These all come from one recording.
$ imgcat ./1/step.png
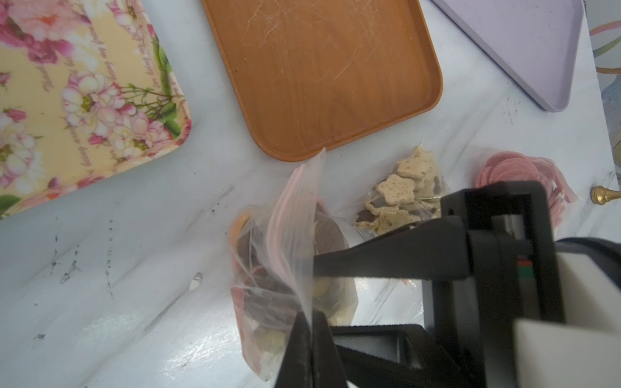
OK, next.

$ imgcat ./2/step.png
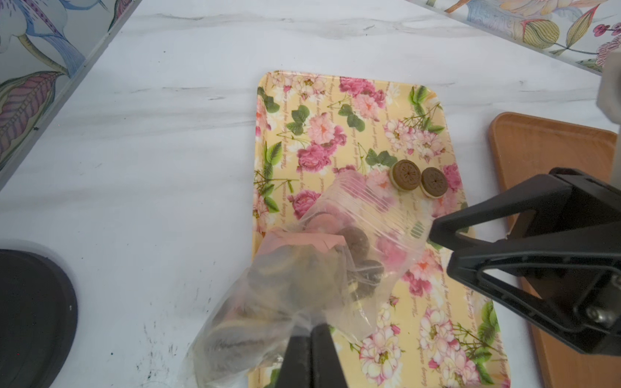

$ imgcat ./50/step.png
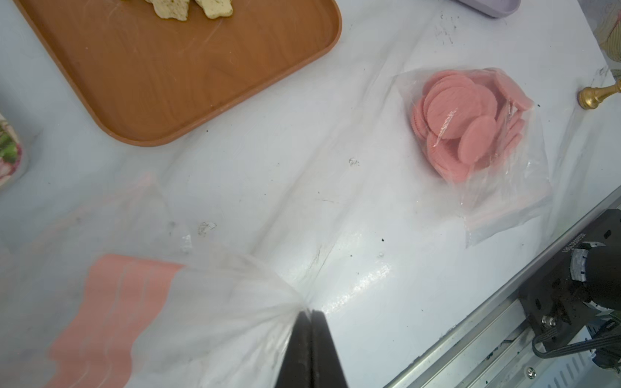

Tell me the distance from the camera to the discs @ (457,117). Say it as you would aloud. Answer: Twenty-two centimetres.
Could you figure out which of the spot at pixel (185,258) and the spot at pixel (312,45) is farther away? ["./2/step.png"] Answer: The spot at pixel (312,45).
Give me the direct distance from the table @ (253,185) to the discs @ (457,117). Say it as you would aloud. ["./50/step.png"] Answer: Nineteen centimetres.
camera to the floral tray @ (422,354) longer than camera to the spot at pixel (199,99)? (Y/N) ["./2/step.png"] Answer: N.
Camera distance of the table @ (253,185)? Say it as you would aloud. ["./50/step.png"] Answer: Twenty-one centimetres.
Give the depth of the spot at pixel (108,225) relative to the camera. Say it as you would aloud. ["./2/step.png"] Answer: Twenty centimetres.
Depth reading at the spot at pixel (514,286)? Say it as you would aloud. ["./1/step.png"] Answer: Eight centimetres.
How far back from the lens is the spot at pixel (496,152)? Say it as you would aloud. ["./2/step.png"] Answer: Twenty-eight centimetres.
